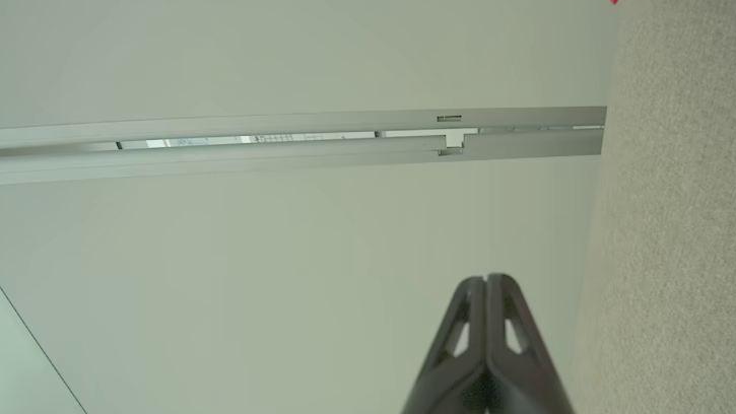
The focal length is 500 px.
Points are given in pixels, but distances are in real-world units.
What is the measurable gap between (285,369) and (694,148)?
0.775 metres

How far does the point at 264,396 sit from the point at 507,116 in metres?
0.628

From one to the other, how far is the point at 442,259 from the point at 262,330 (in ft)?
1.029

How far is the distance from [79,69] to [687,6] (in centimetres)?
69.2

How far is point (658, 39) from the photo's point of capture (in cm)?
25.8

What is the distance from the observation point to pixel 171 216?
2.511 feet

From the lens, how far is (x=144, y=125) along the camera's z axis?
2.369 feet

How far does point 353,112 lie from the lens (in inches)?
26.78

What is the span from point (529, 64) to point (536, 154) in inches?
4.73

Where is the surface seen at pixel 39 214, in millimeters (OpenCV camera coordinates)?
(-454, 14, 789)

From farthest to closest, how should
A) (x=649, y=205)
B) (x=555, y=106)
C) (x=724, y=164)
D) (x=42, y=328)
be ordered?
(x=42, y=328)
(x=555, y=106)
(x=649, y=205)
(x=724, y=164)

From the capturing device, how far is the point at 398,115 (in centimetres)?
67.4

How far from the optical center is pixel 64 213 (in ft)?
2.572

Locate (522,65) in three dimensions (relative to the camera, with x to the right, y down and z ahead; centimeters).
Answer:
(19.6, -18.1, 63.0)

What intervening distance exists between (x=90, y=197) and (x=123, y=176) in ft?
0.200

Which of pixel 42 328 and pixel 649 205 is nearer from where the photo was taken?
pixel 649 205

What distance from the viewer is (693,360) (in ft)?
0.727

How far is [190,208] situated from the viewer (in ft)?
2.488

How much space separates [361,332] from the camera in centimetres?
82.3

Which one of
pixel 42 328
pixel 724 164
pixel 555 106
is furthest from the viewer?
pixel 42 328

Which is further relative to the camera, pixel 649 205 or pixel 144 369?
pixel 144 369

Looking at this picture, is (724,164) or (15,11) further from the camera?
(15,11)

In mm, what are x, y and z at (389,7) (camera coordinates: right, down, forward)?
(27, -235, 617)
